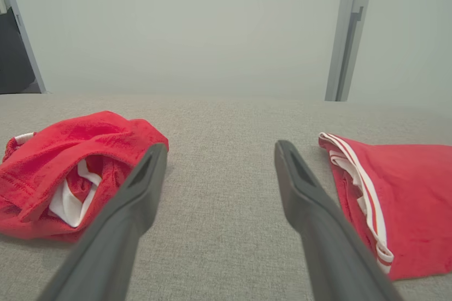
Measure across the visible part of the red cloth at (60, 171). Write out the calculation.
Actual size ≈ 14.1 cm
Edge pixels: (1, 232), (117, 114)
Apparent size = √((117 − 1)² + (232 − 114)²) = 165 px
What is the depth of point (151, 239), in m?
0.237
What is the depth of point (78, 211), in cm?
21.8
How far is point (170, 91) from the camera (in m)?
0.895
